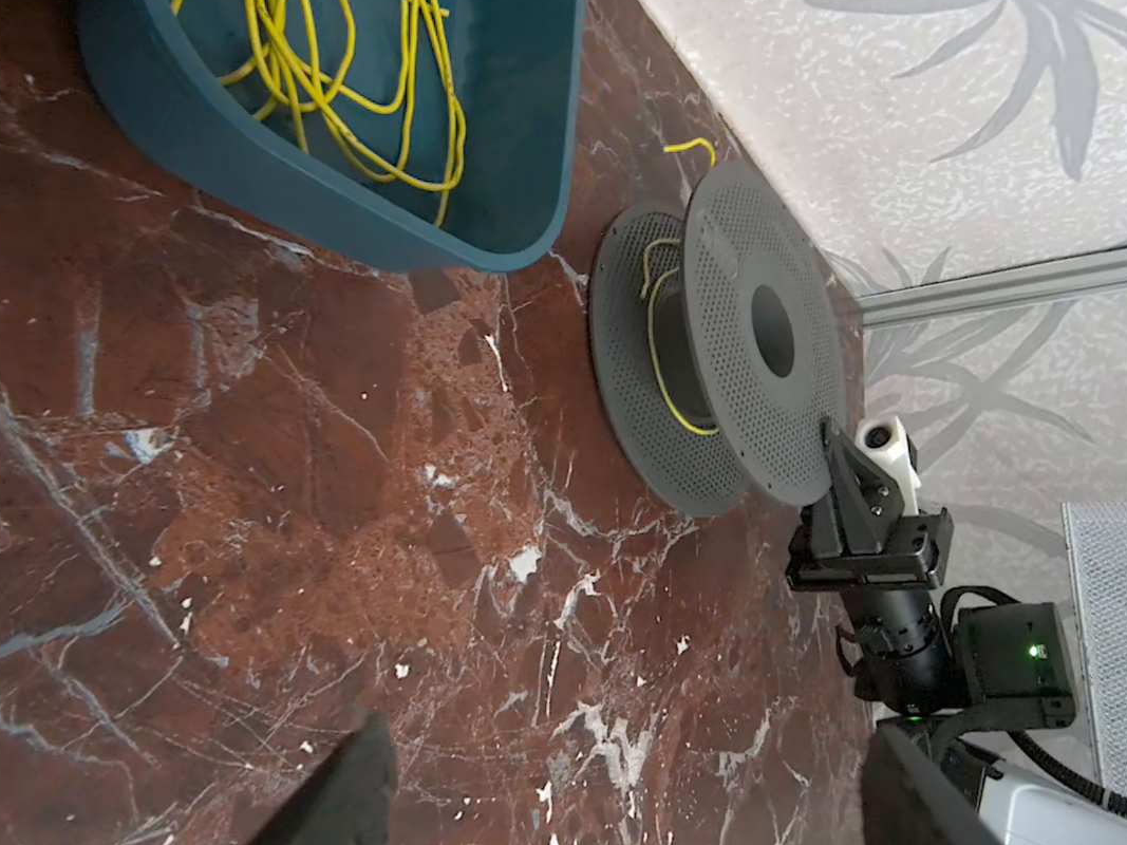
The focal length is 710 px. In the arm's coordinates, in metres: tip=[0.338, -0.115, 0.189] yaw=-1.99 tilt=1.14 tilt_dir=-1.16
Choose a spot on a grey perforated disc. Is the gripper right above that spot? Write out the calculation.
Grey perforated disc: pixel (764, 323)
Going straight down, the gripper lands at: (56, 674)
Error right in the image ≈ 0.322 m
Error up in the image ≈ 0.165 m
Image right, in the arm's axes = (cos(yaw), sin(yaw)) = (cos(-1.99), sin(-1.99)) = (-0.407, -0.913)
Image up, in the arm's axes = (-sin(yaw), cos(yaw)) = (0.913, -0.407)
Move = error right × image right + error up × image up = 0.322 × (-0.407, -0.913) + 0.165 × (0.913, -0.407) = (0.020, -0.361) m
New position = tip + move = (0.338, -0.115) + (0.020, -0.361) = (0.358, -0.476) m
Distance to move = √(0.020² + (-0.361)²) = 0.362 m
Lined up (within 0.02 m)? 0.362 ≥ 0.02, so no
